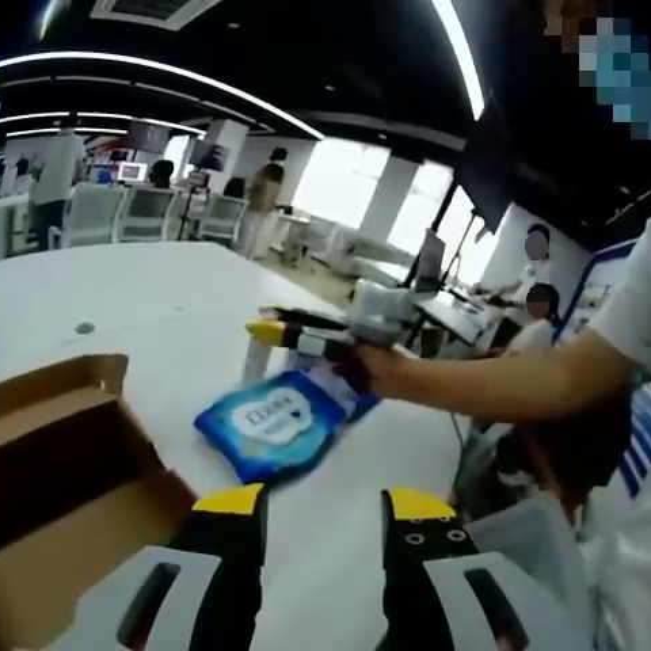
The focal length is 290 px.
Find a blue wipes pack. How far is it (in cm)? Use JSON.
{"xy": [275, 426], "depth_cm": 32.5}
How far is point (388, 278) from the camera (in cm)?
214.5
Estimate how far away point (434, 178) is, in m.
3.758
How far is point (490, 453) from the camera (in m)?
0.914
